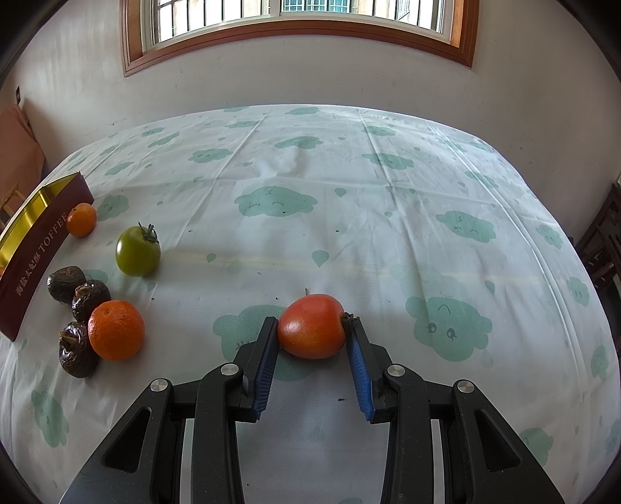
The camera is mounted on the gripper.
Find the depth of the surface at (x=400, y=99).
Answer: ~71.0 centimetres
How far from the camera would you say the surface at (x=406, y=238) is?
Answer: ~17.9 centimetres
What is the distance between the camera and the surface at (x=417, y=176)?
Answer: ~24.8 centimetres
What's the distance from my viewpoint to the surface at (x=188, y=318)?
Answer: ~12.9 centimetres
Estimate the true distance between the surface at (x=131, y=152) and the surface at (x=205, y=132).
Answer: ~15.9 centimetres
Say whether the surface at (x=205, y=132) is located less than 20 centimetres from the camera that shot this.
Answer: no
